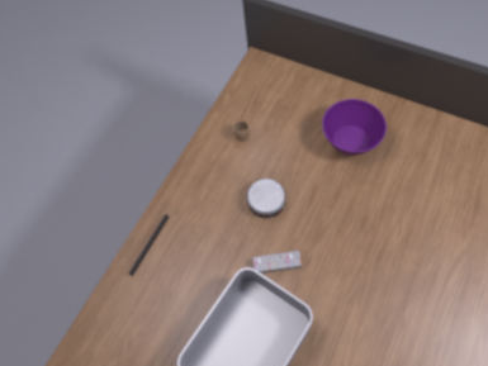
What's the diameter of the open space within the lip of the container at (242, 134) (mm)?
34

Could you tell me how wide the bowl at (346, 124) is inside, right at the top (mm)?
136

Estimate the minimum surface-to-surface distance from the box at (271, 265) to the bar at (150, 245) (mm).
213

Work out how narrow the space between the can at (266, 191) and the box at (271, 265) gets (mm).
85

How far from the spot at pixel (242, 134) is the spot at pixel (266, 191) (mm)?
157

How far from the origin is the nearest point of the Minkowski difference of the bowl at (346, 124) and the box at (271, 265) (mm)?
237

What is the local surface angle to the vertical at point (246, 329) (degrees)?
90

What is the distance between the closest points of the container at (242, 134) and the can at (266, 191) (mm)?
121

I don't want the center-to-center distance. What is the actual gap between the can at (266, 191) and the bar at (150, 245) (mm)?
178

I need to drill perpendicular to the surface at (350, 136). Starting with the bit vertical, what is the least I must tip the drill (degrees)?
0

